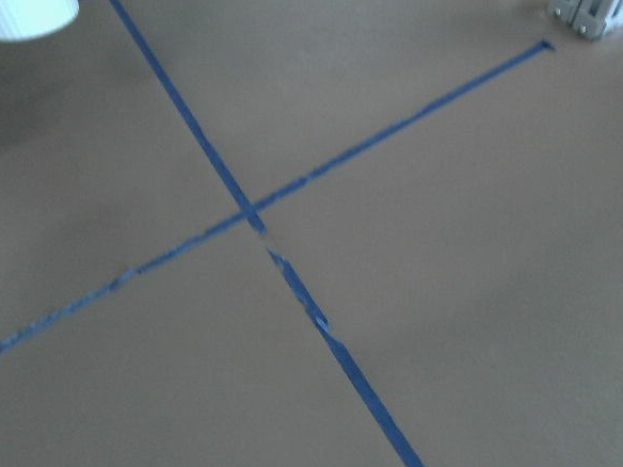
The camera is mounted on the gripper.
Point column 213, row 38 lies at roughly 54.8 cm from the camera.
Point column 357, row 216 lies at roughly 41.1 cm from the camera.
Point column 383, row 255 lies at roughly 39.1 cm from the camera.
Point column 37, row 345 lies at roughly 37.9 cm from the camera.
Point column 341, row 140 lies at roughly 45.6 cm from the camera.
Point column 601, row 251 lies at roughly 37.5 cm from the camera.
The distance between the lens and point column 620, row 431 is 31.0 cm.
The distance of point column 620, row 431 from point column 383, row 255 is about 19.4 cm.
